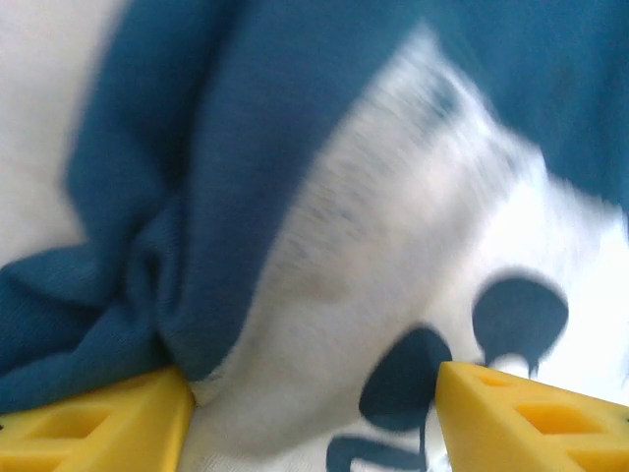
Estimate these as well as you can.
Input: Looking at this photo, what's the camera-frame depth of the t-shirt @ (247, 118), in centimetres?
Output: About 7.5 cm
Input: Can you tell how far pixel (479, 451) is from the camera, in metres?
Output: About 0.073 m
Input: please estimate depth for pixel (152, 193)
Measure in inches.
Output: About 3.0 in
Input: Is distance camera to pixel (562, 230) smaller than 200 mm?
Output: Yep
